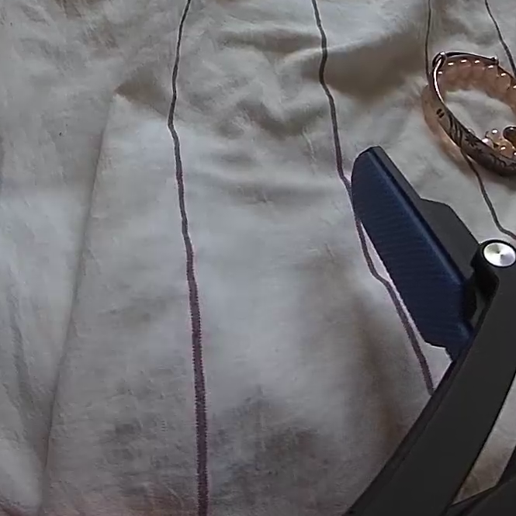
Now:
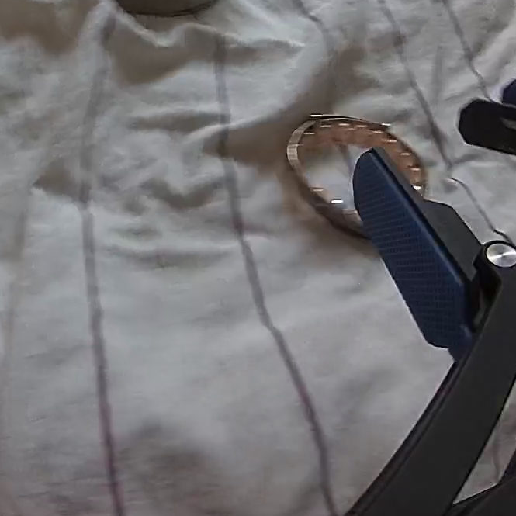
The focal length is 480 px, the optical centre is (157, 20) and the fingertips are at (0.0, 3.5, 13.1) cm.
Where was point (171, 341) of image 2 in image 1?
[270, 294]
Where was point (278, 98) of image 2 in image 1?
[378, 27]
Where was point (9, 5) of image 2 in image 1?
out of view
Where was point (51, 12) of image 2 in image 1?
out of view
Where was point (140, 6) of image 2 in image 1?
out of view
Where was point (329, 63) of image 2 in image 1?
out of view
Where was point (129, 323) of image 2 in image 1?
[223, 268]
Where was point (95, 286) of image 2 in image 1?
[184, 220]
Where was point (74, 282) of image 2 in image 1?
[159, 216]
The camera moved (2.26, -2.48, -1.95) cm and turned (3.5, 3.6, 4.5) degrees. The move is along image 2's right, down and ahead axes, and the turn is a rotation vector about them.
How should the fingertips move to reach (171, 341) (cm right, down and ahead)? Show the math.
Same point in image 1: (270, 294)
Lens distortion: too large to triangulate
Depth ≈ 11.6 cm
Right of the camera ≈ 0.4 cm
Down from the camera ≈ 9.2 cm
Offset = (right, down, depth) - fingertips = (0.4, 9.2, 11.6) - (0.0, 3.5, 13.1) = (0.4, 5.7, -1.5) cm
If I closed now, would that point be between the fingertips? no
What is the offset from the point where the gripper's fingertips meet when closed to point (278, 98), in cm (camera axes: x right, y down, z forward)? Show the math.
Same point in image 1: (378, 27)
Lens distortion: too large to triangulate
Depth ≈ 18.8 cm
Right of the camera ≈ 4.9 cm
Down from the camera ≈ 3.2 cm
Offset = (right, down, depth) - fingertips = (4.9, 3.2, 18.8) - (0.0, 3.5, 13.1) = (4.9, -0.3, 5.7) cm
If I closed now, would that point be between the fingertips? no
